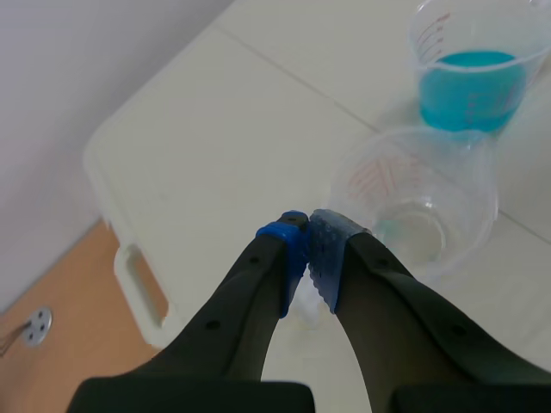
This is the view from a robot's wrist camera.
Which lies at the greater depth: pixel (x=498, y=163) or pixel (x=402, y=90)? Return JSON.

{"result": "pixel (x=402, y=90)"}

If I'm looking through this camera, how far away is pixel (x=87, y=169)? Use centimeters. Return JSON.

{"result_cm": 47.9}

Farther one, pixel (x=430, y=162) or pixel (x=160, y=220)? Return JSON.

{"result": "pixel (x=160, y=220)"}

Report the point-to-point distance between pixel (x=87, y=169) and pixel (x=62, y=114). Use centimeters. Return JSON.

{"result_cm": 19.9}

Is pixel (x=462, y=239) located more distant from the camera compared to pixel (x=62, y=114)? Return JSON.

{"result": false}

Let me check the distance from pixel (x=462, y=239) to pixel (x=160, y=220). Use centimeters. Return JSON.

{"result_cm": 30.6}

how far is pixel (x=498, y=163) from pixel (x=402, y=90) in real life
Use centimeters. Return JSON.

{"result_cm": 11.9}

